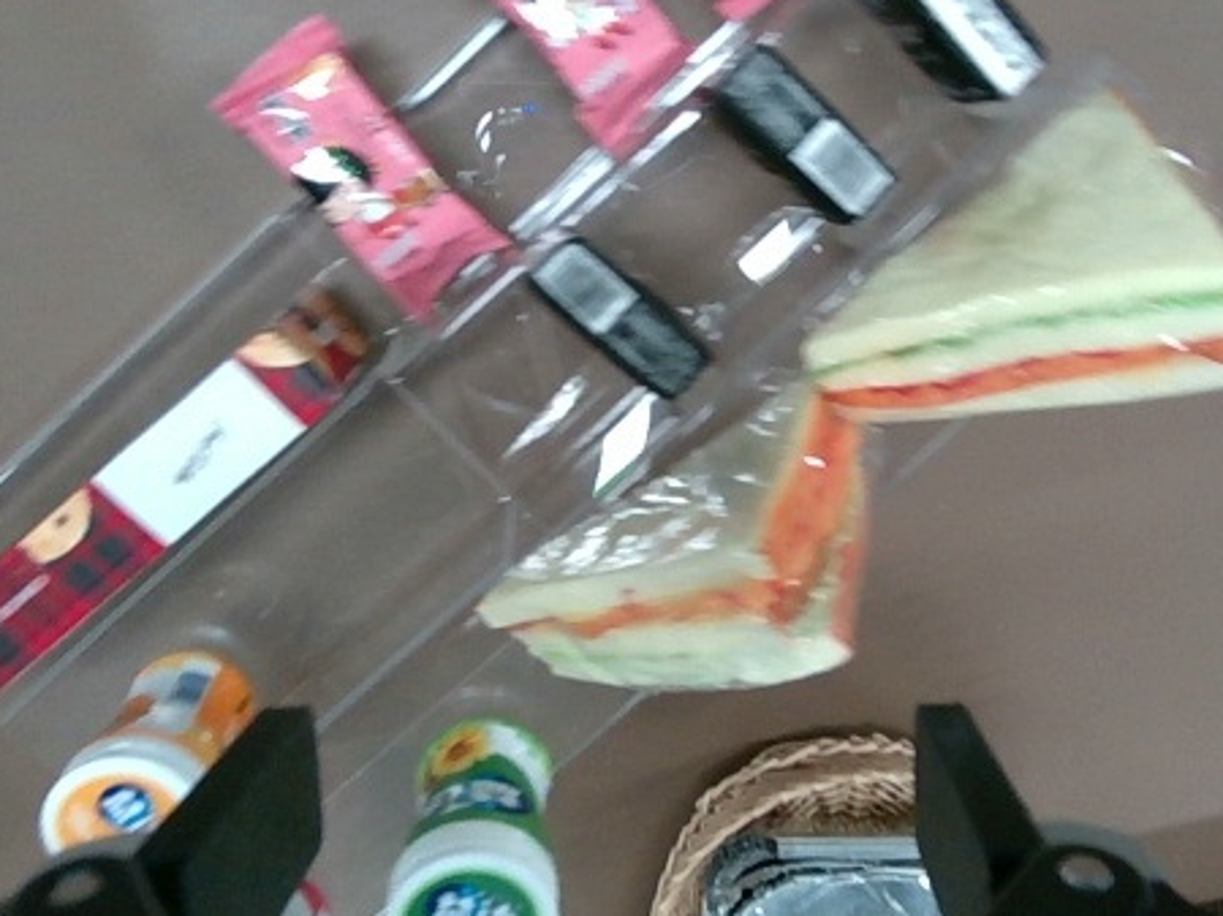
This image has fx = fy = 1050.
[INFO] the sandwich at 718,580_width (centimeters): 12.3
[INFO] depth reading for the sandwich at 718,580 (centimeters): 30.4
